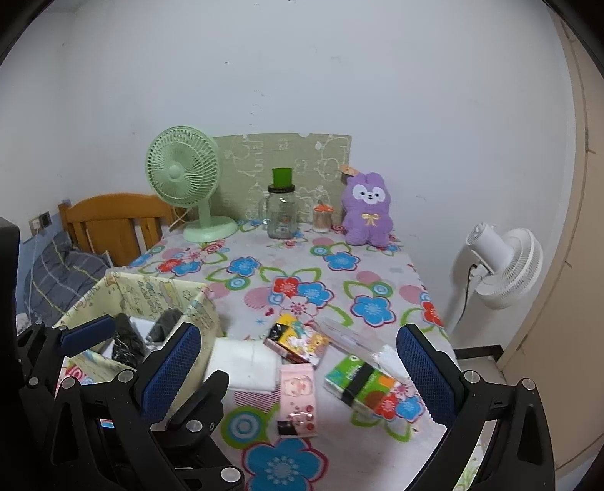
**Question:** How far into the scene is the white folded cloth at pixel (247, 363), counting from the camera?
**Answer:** ~10.2 in

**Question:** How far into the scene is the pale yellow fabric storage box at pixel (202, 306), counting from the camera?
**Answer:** ~10.1 in

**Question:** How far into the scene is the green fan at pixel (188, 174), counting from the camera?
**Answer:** ~19.7 in

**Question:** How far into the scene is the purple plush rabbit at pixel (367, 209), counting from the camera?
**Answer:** ~23.6 in

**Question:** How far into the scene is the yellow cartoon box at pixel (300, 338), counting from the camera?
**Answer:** ~11.2 in

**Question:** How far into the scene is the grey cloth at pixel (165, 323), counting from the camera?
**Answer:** ~10.1 in

